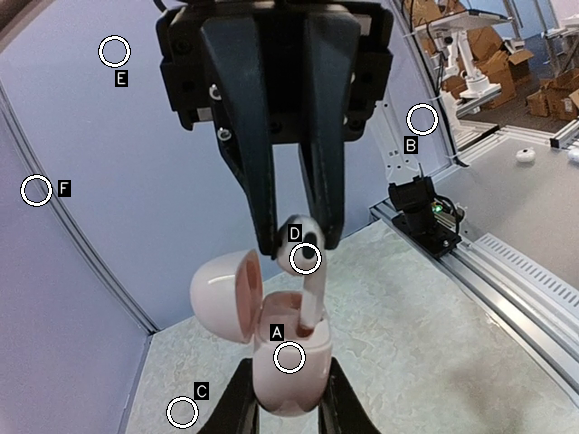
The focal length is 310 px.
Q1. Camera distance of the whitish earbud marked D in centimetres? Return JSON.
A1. {"result_cm": 7.5}

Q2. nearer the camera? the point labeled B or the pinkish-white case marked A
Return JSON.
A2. {"result": "pinkish-white case marked A"}

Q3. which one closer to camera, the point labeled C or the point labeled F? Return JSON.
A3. {"result": "point labeled C"}

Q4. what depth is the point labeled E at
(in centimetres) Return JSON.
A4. {"result_cm": 59.7}

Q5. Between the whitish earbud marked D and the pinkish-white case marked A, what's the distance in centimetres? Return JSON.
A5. {"result_cm": 2.4}

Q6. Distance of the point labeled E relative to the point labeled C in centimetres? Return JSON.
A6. {"result_cm": 80.9}

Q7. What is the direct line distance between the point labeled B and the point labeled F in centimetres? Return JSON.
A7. {"result_cm": 105.4}

